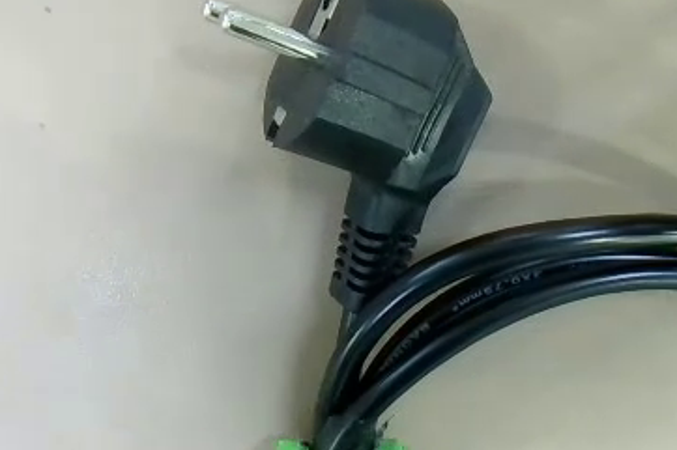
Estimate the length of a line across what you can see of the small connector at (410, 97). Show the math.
Physical span ≈ 3.5 cm
Edge pixels: (294, 151), (476, 68)
Span in the image = √((476 - 294)² + (151 - 68)²) = 200 px
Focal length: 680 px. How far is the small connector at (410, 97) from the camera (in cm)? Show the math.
Distance = focal length · physical span / span in the image = 680 · 3.5 / 200 = 11.9 cm
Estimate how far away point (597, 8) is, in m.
0.134
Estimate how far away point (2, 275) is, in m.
0.152
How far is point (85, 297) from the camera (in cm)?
15.4
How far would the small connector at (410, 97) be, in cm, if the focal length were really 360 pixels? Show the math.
Distance = focal length · physical span / span in the image = 360 · 3.5 / 200 = 6.3 cm
